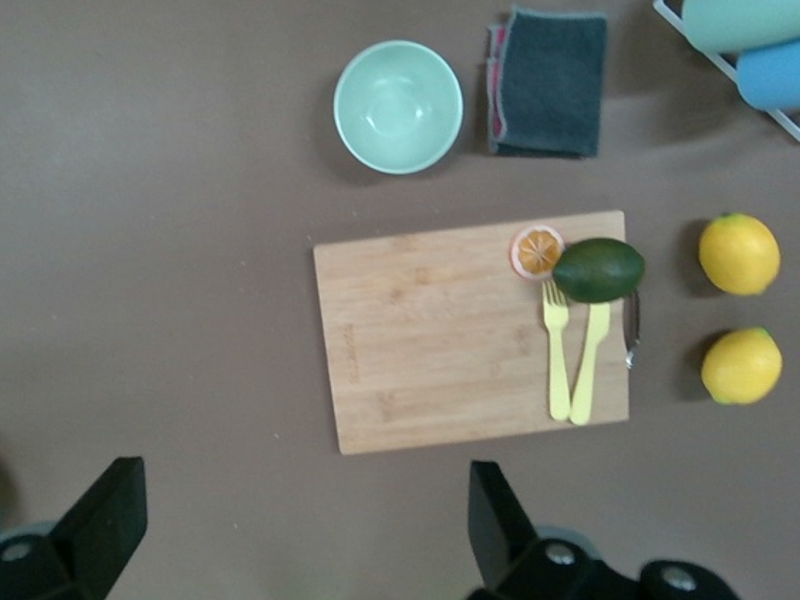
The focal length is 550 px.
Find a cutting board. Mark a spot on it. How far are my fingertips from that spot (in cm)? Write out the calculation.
Where the fingertips would meet: at (312, 474), depth ~ 16.4 cm
Cutting board: at (435, 336), depth ~ 59.6 cm
Ahead = object depth - fingertip depth = 59.6 - 16.4 = 43.2 cm
Right of the fingertips ~ 10.4 cm
Down from the fingertips ~ 0.7 cm
Distance = sqrt(ahead**2 + right**2 + down**2) = sqrt(43.2**2 + 10.4**2 + 0.7**2) = 44.4 cm
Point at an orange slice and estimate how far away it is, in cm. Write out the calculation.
Position in the image: (536, 249)
Edges: (521, 276), (548, 226)
Apparent size = sqrt((548 - 521)**2 + (276 - 226)**2) = 57 px
Real size ~ 5.9 cm
Depth = focal length * real size / apparent size = 550 * 5.9 / 57 = 56.9 cm
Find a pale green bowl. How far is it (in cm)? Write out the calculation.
Position in the image: (397, 101)
Edges: (352, 61), (443, 152)
Apparent size = sqrt((443 - 352)**2 + (152 - 61)**2) = 129 px
Real size ~ 12.1 cm
Depth = focal length * real size / apparent size = 550 * 12.1 / 129 = 51.6 cm
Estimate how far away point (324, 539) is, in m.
0.653
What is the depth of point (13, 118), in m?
0.562
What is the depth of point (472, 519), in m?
0.141
